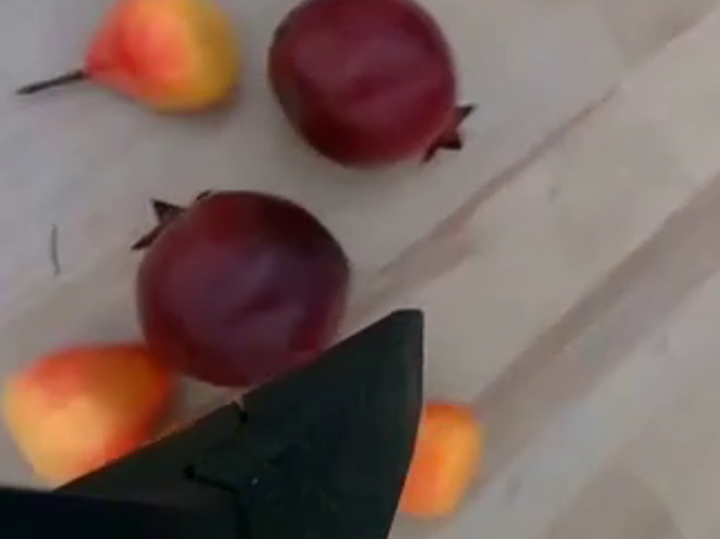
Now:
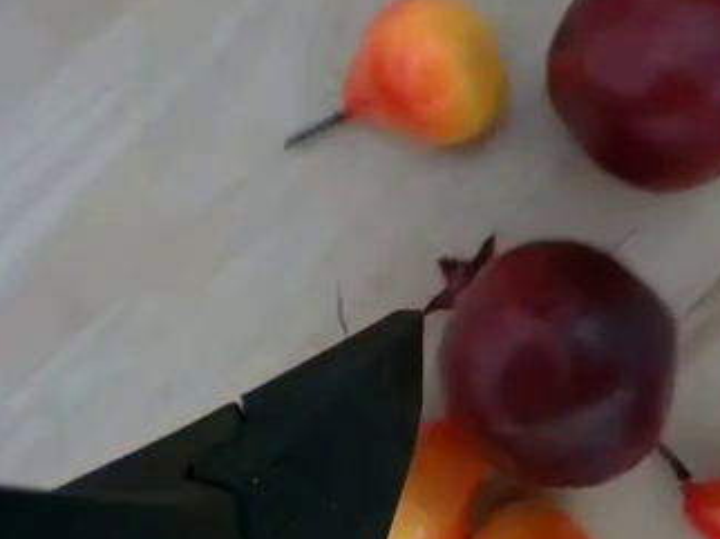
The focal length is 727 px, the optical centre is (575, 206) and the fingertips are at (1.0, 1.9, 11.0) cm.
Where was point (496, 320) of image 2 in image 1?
[190, 242]
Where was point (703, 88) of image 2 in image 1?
[389, 90]
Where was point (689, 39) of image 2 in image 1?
[382, 52]
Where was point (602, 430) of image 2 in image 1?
[272, 337]
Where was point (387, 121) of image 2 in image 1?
[125, 85]
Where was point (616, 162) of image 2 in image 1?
[319, 141]
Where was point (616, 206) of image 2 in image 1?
[326, 184]
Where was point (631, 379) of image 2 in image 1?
[302, 300]
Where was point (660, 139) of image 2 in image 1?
[354, 126]
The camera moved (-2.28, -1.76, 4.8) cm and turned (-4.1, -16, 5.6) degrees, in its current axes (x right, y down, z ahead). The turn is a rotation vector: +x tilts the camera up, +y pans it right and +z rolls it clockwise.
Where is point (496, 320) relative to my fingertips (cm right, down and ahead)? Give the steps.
Match in image 1: (190, 242)
Lens distortion: small
Without the rotation = (190, 242) rotated by (4.1, 16, -5.6) degrees = (424, 213)
Parallax in y = 213 - 320 = -107 px
Pixels from centre = 213 - 206 = 7 px
Depth = (focal length * move down - pixels from centre * move ahead) / parallax = (727 * (-1.76) - 7 * 4.8) / (-107) = (-1279.52 - 33.6) / (-107) = -1313.12 / (-107) = 12.3 cm
Right of the camera = (x - centre x) * depth / focal length = (496 - 575) * 12.3 / 727 = -1.3 cm
Down from the camera = (y - centre y) * depth / focal length = (320 - 206) * 12.3 / 727 = 1.9 cm
Offset = (right, down, depth) - fingertips = (-1.3, 1.9, 12.3) - (1.0, 1.9, 11.0) = (-2.3, 0.0, 1.3) cm
Between the fingers? maybe
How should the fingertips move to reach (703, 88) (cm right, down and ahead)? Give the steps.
Match in image 1: (389, 90)
Lens distortion: small
Without the rotation = (389, 90) rotated by (4.1, 16, -5.6) degrees = (582, 49)
Parallax in x = 582 - 703 = -121 px
Pixels from centre = 582 - 575 = 7 px
Depth = (focal length * move right - pixels from centre * move ahead) / parallax = (727 * (-2.28) - 7 * 4.8) / (-121) = (-1657.56 - 33.6) / (-121) = -1691.16 / (-121) = 14.0 cm
Right of the camera = (x - centre x) * depth / focal length = (703 - 575) * 14.0 / 727 = 2.5 cm
Down from the camera = (y - centre y) * depth / focal length = (88 - 206) * 14.0 / 727 = -2.3 cm
Offset = (right, down, depth) - fingertips = (2.5, -2.3, 14.0) - (1.0, 1.9, 11.0) = (1.5, -4.2, 3.0) cm
Between the fingers? no
